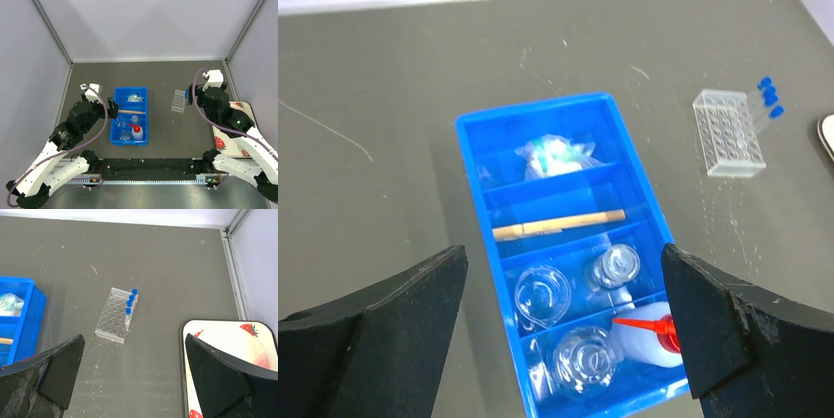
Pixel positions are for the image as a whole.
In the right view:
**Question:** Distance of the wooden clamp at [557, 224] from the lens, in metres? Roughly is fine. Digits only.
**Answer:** 0.43

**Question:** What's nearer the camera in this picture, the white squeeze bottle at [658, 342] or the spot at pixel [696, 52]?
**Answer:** white squeeze bottle at [658, 342]

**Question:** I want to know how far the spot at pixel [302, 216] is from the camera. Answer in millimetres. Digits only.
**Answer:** 409

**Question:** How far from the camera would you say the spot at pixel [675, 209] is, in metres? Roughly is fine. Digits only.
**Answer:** 0.49

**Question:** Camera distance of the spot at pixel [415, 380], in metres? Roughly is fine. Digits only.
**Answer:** 0.10

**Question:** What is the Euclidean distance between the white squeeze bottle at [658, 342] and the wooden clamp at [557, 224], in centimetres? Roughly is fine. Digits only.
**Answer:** 19

